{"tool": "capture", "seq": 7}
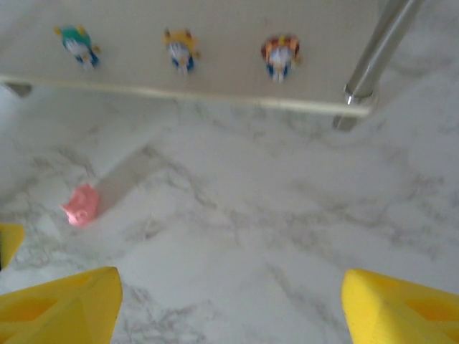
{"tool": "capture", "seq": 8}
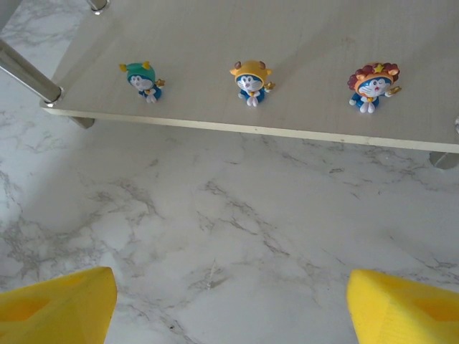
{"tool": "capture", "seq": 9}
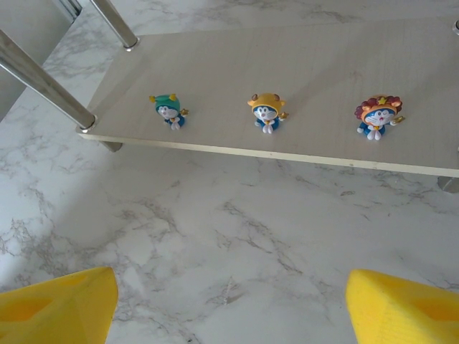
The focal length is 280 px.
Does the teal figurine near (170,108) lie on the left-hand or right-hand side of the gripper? Left
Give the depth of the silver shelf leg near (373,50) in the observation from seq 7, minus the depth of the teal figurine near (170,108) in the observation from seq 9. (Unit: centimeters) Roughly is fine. -9 cm
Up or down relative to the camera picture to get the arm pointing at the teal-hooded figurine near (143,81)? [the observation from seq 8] Up
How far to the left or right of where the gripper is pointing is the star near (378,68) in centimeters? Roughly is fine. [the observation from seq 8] Right 11 cm
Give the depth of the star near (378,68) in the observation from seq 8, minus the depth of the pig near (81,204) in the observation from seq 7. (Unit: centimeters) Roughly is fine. -10 cm
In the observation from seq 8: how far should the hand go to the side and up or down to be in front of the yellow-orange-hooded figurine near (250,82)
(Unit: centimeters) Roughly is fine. Right 2 cm, then up 4 cm
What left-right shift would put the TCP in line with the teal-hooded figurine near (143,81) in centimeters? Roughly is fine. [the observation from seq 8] Left 9 cm
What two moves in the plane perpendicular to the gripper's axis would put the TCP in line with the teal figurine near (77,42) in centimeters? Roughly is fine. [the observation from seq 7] Left 17 cm, then up 8 cm
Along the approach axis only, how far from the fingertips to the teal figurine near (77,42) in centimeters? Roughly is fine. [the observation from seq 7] Approximately 27 cm
